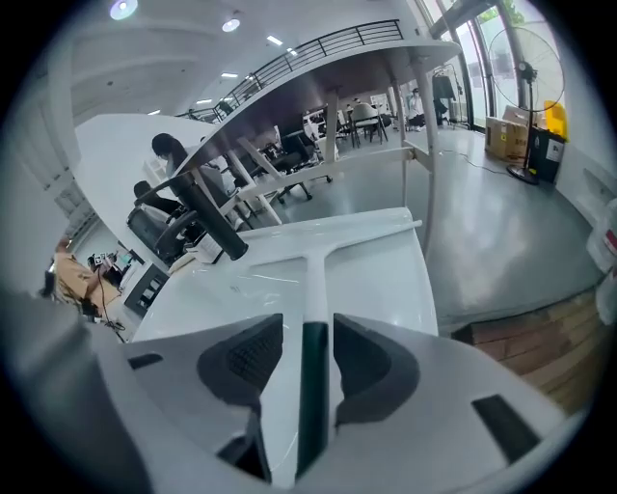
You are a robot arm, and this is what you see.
Is the spot at <256, 258> located more distant from the camera compared to the spot at <420, 211>?
A: No
B: Yes

A: No

Is the spot at <272, 344> located more distant from the camera compared to the spot at <299, 287>?
A: No
B: Yes

A: No

Is the spot at <375, 286> located more distant from the camera compared to the spot at <358, 121>?
A: No
B: Yes

A: No

Can you tell how far the spot at <328, 277> is from the camera?
A: 16.3 cm
B: 22.8 cm
C: 32.0 cm
D: 44.8 cm

A: 16.3 cm

Using depth, how far is the spot at <420, 211> from the spot at <256, 258>?
A: 23.0 cm
B: 200.5 cm
C: 97.5 cm
D: 47.4 cm

C: 97.5 cm

